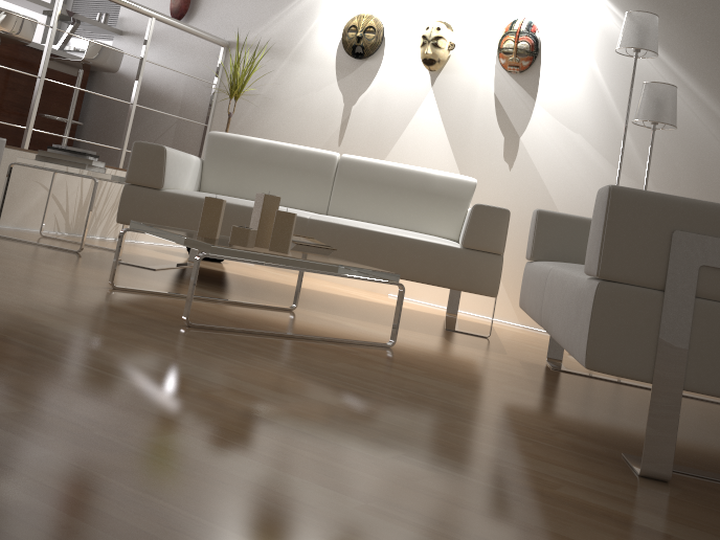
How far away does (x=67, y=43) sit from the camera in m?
6.79

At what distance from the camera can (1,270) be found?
3257 millimetres

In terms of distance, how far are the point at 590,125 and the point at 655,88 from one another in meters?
0.83

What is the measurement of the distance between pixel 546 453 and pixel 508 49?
3.68 metres

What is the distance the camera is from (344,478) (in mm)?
1535

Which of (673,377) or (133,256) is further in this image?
(133,256)

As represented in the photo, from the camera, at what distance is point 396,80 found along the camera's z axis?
5.72m

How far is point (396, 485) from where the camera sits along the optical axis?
5.12 ft

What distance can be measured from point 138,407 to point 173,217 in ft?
8.48

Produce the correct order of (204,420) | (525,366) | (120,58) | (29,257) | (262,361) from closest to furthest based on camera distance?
(204,420)
(262,361)
(525,366)
(29,257)
(120,58)

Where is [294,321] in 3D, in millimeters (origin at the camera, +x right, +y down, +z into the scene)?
(-240, 183, 3446)

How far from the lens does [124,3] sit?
217 inches

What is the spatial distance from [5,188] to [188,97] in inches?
89.9

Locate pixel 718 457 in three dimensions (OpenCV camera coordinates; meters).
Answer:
(0.87, 0.45, 2.39)

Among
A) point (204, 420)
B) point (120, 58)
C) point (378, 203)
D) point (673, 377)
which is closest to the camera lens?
point (204, 420)

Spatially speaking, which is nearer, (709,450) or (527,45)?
(709,450)

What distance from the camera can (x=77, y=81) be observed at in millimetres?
6409

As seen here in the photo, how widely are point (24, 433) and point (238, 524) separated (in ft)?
1.32

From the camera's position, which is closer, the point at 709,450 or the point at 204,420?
the point at 204,420

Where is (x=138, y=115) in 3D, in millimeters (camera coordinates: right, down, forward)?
(-1673, -1149, 6809)

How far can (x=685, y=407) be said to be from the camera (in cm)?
321

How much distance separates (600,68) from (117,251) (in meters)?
3.01

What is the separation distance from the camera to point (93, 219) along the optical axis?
18.7ft
